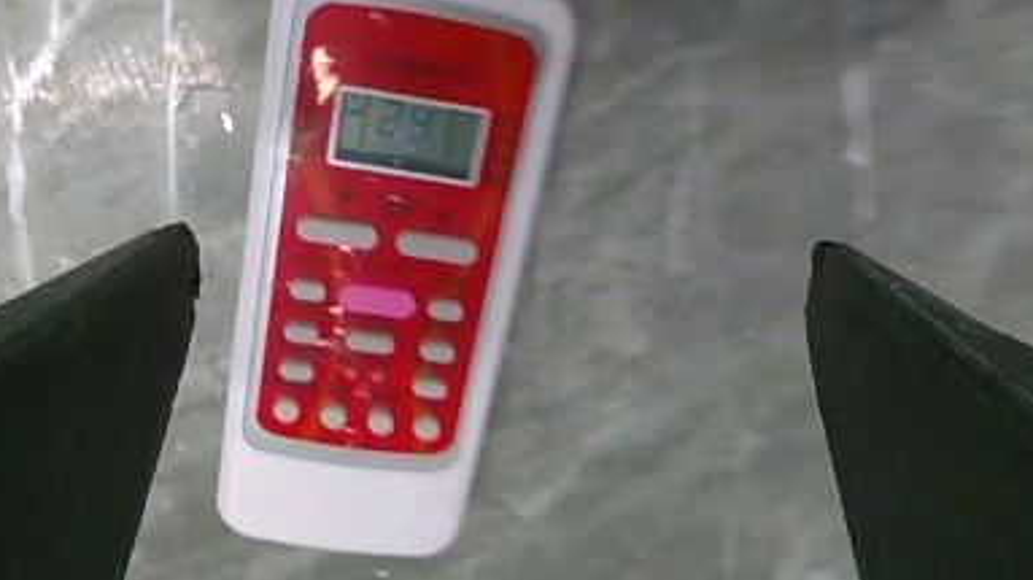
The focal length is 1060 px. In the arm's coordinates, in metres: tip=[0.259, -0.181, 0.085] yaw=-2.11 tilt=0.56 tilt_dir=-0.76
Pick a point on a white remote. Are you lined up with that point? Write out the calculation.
White remote: pixel (416, 71)
Going straight down, the gripper lands at: (476, 143)
Offset right in the image ≈ -0.011 m
Offset up in the image ≈ 0.014 m
Image right, in the arm's axes = (cos(yaw), sin(yaw)) = (cos(-2.11), sin(-2.11)) = (-0.513, -0.858)
Image up, in the arm's axes = (-sin(yaw), cos(yaw)) = (0.858, -0.513)
Move = offset right × image right + offset up × image up = -0.011 × (-0.513, -0.858) + 0.014 × (0.858, -0.513) = (0.018, 0.002) m
Goal = tip + move = (0.259, -0.181) + (0.018, 0.002) = (0.277, -0.179) m
Distance to move = √(0.018² + 0.002²) = 0.018 m
Lined up (within 0.02 m)? 0.018 < 0.02, so yes
